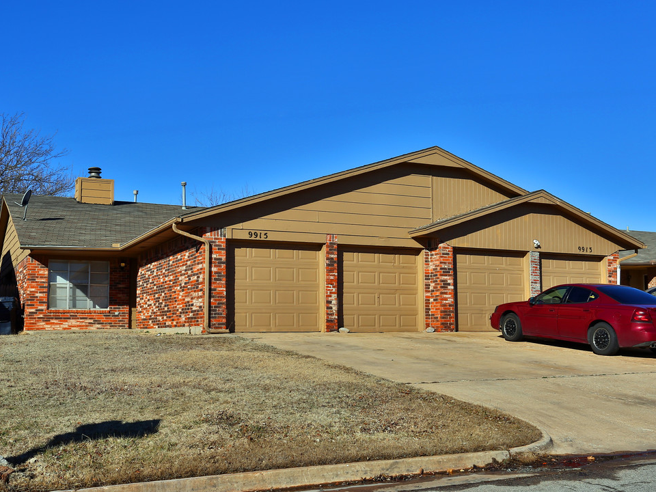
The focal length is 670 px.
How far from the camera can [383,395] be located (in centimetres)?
796

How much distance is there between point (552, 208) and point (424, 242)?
4193 millimetres

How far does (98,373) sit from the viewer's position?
919 centimetres

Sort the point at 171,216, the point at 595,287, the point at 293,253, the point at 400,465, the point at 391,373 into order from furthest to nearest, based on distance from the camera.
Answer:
the point at 171,216
the point at 293,253
the point at 595,287
the point at 391,373
the point at 400,465

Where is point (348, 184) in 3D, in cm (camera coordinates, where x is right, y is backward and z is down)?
(53, -1768, -164)

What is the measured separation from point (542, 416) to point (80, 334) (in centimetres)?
1229

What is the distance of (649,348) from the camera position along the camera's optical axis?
11.9 meters

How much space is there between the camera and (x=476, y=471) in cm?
568

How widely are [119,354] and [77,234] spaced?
1054 cm

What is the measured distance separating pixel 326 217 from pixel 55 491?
42.4 ft

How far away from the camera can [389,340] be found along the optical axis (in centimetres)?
1448

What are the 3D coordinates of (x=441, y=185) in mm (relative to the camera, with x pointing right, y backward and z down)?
(3235, -19099, -1730)

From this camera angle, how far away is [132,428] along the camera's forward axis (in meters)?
6.28

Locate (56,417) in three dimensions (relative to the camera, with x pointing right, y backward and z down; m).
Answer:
(-2.75, -6.70, 1.73)

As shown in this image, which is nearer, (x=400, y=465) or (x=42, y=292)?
(x=400, y=465)

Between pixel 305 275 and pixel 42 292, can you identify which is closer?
pixel 305 275

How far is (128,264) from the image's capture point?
864 inches

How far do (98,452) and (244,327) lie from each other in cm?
1068

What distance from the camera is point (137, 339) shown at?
545 inches

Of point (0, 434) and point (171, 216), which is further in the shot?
point (171, 216)

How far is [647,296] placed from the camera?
42.2 feet

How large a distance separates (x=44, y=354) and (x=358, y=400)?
21.0 ft

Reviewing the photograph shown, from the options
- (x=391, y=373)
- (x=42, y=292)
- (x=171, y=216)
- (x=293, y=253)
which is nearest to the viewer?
(x=391, y=373)
